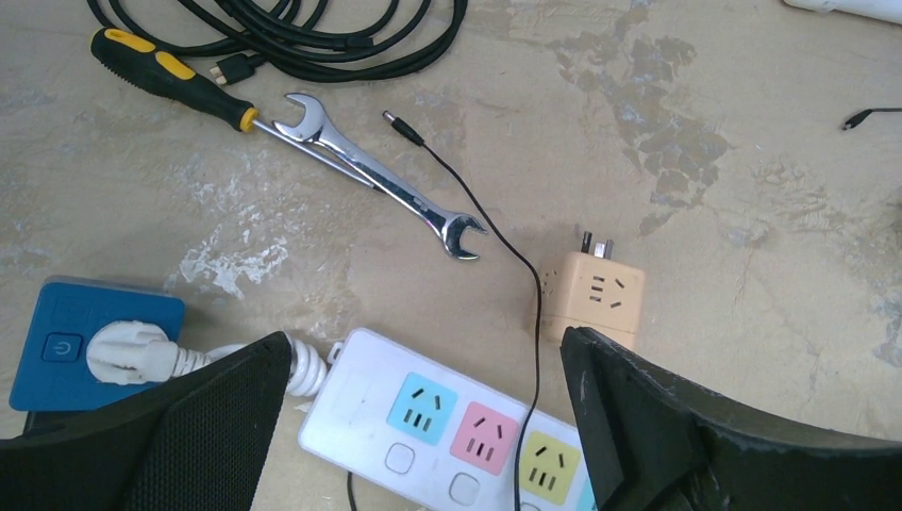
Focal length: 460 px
Direction to move the gripper sideways, away from the screwdriver seen at [142, 64]: right.
From the jaws, the blue box seen at [83, 303] is off to the left as seen in the photo.
In terms of distance from the viewer, the wrench seen at [314, 130] is, compared with the blue box seen at [83, 303], farther.
For the screwdriver seen at [142, 64] to get to the wrench seen at [314, 130], it must be dragged across the image to the right.
